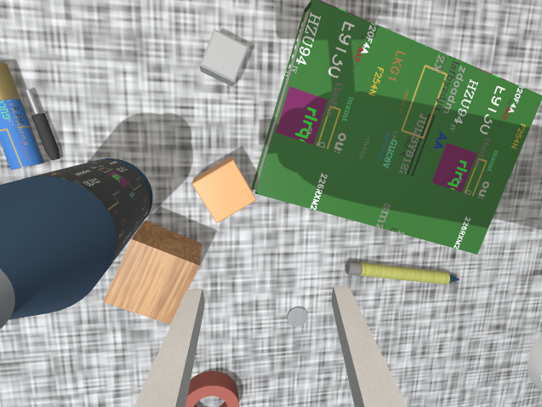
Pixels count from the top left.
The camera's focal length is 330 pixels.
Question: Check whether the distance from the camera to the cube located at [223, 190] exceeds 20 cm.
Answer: Yes.

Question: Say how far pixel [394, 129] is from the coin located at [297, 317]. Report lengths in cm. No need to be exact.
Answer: 19 cm.

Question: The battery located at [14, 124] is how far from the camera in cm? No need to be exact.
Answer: 23 cm.

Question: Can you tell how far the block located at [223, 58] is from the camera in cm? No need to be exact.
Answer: 24 cm.

